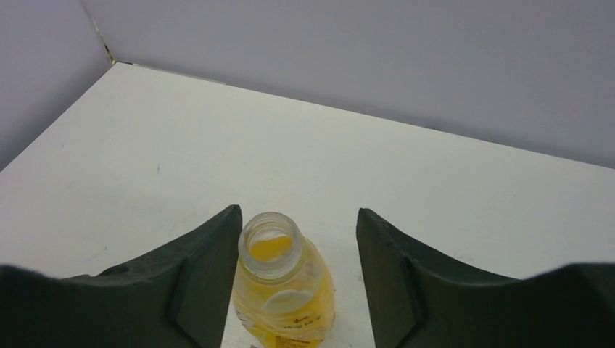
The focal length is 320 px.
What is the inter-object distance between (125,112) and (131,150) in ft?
0.273

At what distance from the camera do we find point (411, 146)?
0.462m

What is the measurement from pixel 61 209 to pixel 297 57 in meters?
0.366

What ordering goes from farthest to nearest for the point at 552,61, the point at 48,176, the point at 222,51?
the point at 222,51 > the point at 48,176 > the point at 552,61

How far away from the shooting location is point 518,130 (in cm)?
45.8

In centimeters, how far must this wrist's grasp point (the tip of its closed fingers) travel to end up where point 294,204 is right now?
24.7

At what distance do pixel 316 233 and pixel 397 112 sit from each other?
0.796 feet

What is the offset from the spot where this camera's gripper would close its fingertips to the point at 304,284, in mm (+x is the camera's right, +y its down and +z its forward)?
(3, 40, 15)

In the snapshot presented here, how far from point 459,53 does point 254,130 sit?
29.3 cm

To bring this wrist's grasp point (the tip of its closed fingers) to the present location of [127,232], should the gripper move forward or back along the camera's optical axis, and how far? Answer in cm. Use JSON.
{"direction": "forward", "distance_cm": 21.3}

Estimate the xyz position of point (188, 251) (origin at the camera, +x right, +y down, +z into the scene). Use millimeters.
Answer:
(-33, 22, 90)

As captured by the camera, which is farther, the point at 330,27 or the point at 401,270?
the point at 330,27

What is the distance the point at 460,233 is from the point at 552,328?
0.379 metres

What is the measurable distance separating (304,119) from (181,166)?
0.632 feet

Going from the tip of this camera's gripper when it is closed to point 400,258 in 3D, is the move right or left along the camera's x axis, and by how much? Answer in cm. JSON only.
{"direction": "right", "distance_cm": 2.9}

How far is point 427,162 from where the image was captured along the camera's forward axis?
0.444 m

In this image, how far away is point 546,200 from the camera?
413mm

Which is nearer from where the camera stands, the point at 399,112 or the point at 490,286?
the point at 490,286

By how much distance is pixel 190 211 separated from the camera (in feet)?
1.256

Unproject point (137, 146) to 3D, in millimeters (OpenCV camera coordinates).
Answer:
(-235, -38, 439)

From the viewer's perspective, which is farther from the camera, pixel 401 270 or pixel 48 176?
pixel 48 176

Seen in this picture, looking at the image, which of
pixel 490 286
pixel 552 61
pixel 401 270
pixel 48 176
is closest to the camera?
pixel 490 286

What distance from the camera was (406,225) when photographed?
0.381m

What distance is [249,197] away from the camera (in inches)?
15.67

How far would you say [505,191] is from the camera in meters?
0.420

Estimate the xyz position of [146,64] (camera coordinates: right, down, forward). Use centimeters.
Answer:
(-28.0, -19.1, 55.0)

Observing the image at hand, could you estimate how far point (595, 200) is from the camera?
1.364 ft
